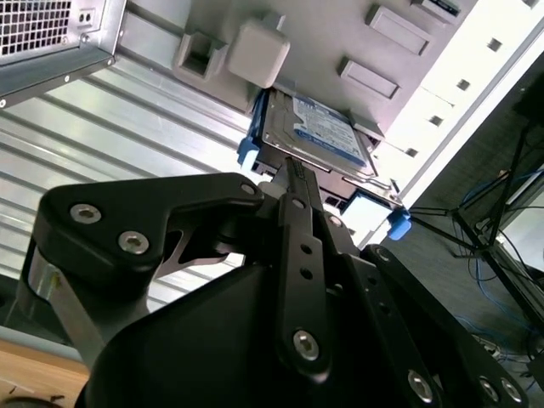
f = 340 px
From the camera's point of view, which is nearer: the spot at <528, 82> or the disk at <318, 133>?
disk at <318, 133>
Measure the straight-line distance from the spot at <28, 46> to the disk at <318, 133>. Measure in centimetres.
20.0
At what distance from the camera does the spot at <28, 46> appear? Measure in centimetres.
21.5
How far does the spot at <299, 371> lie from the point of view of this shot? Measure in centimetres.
5.9
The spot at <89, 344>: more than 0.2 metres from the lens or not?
No.
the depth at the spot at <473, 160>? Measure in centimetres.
121.7
